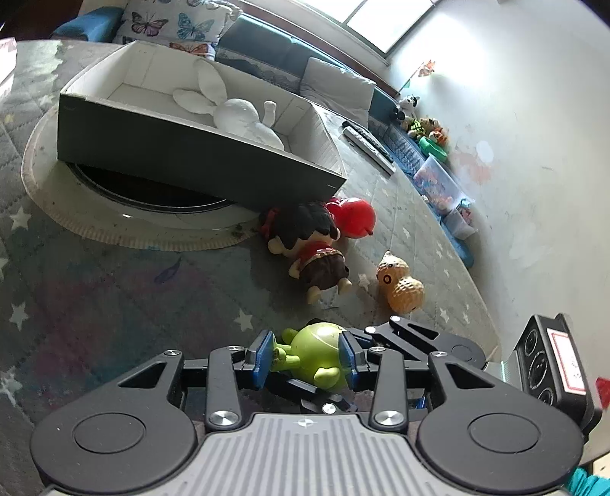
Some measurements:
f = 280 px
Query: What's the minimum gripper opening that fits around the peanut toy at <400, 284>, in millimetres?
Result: ~37 mm
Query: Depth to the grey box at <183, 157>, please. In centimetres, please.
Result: ~20 cm
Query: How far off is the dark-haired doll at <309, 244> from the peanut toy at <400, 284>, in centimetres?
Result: ~12 cm
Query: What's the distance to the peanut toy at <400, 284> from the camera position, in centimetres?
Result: ~29 cm
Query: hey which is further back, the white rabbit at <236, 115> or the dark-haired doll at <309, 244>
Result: the white rabbit
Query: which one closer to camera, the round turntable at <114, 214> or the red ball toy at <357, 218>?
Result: the round turntable
